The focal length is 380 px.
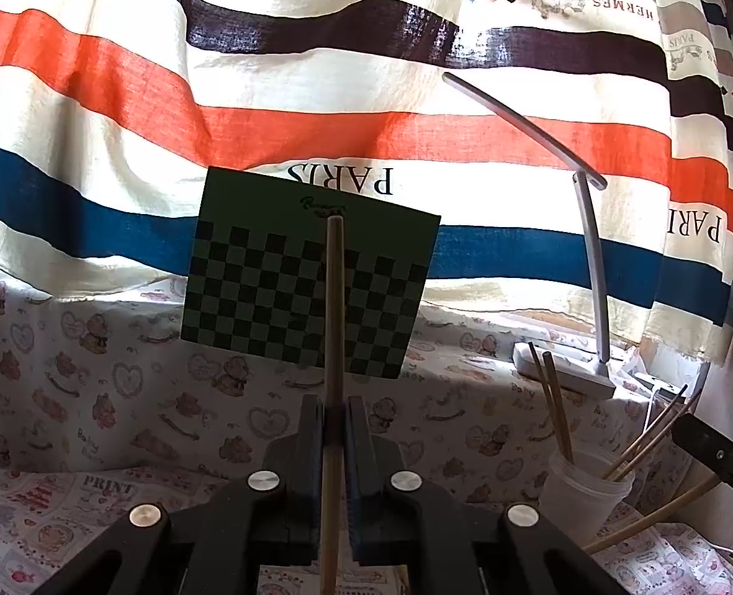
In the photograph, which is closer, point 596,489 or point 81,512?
point 81,512

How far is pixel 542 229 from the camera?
0.435 metres

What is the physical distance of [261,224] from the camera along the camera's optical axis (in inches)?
10.05

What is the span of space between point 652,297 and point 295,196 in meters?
0.402

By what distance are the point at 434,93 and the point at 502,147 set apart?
0.105 m

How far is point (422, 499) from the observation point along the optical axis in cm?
7.2

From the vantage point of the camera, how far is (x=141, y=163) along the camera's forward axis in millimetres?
274

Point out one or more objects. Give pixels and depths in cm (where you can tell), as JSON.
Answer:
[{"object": "wooden chopstick", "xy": [331, 329]}, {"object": "translucent white cup", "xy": [581, 489], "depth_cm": 26.8}]

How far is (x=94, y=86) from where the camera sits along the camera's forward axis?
222 mm

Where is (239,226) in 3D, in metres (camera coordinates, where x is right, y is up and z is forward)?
(-0.088, 0.050, 0.253)

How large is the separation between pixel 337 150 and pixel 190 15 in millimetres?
219

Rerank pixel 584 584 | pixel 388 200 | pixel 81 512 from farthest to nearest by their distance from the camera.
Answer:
pixel 388 200
pixel 81 512
pixel 584 584

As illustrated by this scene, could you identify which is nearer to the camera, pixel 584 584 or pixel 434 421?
pixel 584 584

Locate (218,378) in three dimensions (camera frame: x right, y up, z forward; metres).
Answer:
(-0.122, -0.068, 0.294)

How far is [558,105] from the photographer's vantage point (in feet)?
1.268

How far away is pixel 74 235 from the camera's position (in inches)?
10.67

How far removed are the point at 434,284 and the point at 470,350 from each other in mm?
91

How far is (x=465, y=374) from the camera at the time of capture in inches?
13.98
